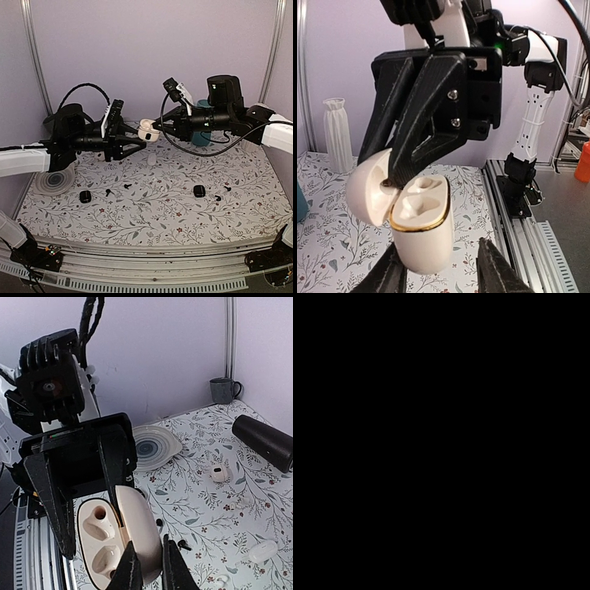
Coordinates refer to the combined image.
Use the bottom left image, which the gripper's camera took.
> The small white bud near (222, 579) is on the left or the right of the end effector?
Right.
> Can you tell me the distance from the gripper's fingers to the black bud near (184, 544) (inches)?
About 13.9 inches.
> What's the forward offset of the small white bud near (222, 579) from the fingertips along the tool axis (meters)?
About 0.121 meters.
